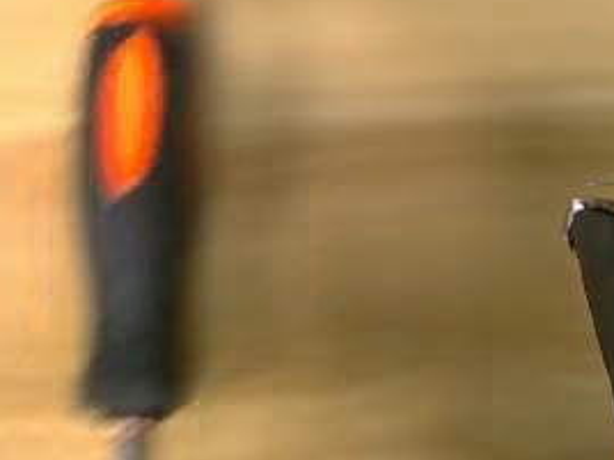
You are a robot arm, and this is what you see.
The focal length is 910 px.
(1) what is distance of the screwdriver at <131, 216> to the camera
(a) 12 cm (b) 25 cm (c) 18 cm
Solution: (c)
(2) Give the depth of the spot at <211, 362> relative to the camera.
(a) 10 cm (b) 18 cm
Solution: (b)
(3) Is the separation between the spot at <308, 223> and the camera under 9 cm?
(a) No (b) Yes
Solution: (a)
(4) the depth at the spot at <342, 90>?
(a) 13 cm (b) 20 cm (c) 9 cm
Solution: (b)
